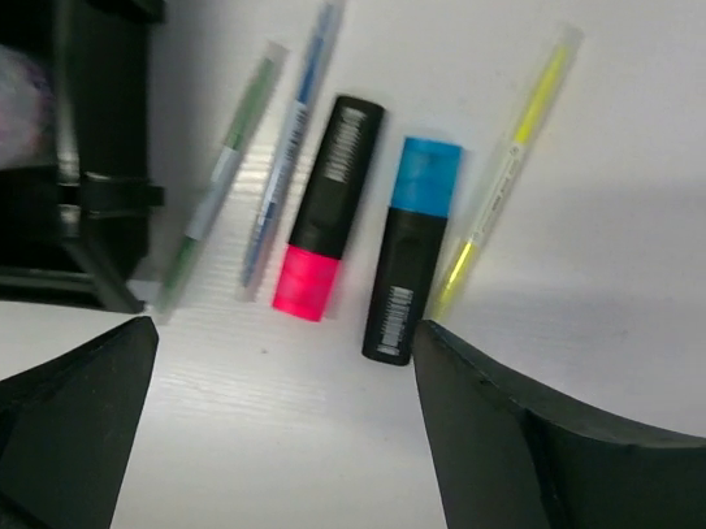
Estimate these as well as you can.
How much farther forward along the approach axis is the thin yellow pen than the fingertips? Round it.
10 cm
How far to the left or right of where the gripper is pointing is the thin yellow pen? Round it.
10 cm to the right
